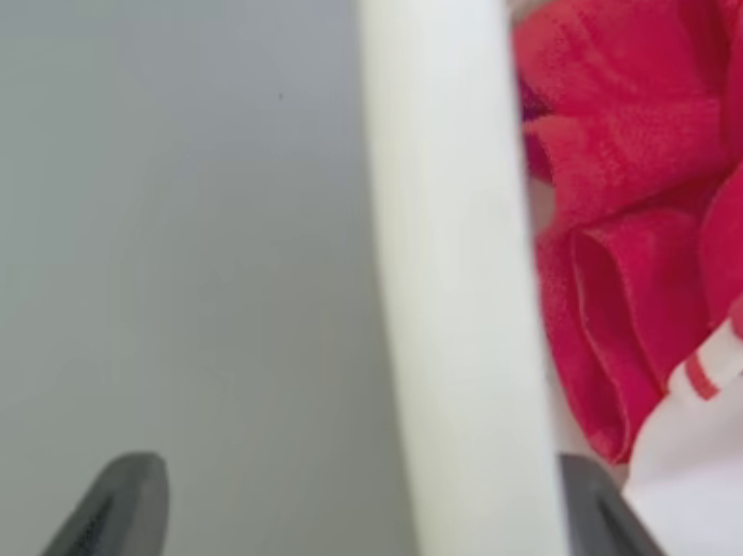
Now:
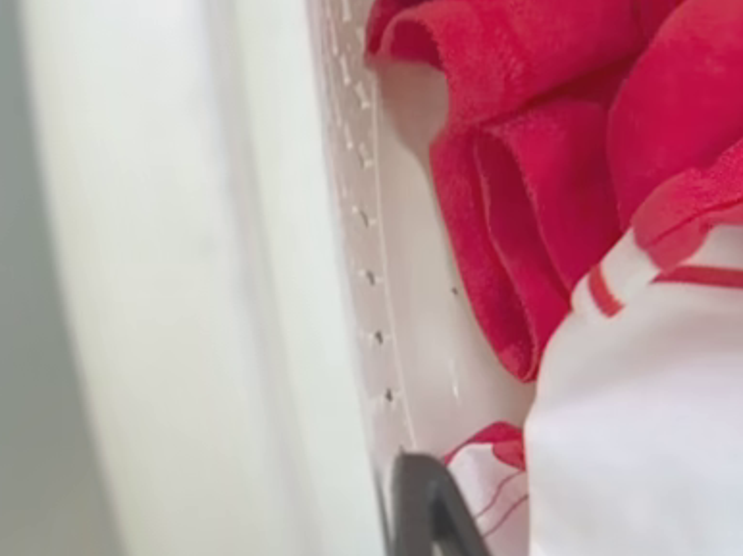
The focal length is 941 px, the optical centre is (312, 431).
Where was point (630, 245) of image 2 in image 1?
[727, 334]
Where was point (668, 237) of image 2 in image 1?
out of view
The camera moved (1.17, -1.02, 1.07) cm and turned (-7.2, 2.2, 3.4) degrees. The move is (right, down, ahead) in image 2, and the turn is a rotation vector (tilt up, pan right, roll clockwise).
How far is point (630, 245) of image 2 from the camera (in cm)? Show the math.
In image 1: (727, 334)
Lens distortion: small
Without the rotation = (727, 334) rotated by (7.2, -2.2, -3.4) degrees = (683, 191)
Disparity in y = 191 - 245 = -54 px
Pixels from centre = 191 - 431 = -240 px
Depth = (focal length * move down - pixels from centre * move ahead) / disparity = (941 * (-1.02) - (-240) * 1.07) / (-54) = (-959.82 - (-256.8)) / (-54) = -703.02 / (-54) = 13.0 cm
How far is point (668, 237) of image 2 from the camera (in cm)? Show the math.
In image 1: out of view, so can't triangulate
Depth by eye ~ 12.6 cm
